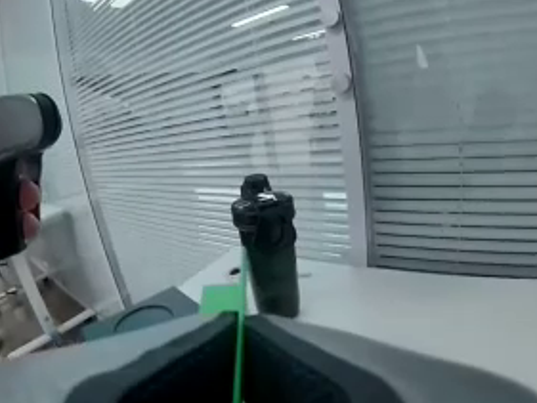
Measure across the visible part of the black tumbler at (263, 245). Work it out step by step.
Actual size ~ 6.9 cm
Opposite edges: (246, 247), (295, 243)
Size in pixels = sqrt((295 - 246)**2 + (247 - 243)**2) = 49 px
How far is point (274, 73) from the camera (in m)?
0.548
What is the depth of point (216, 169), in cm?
71.2
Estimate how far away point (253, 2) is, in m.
0.530
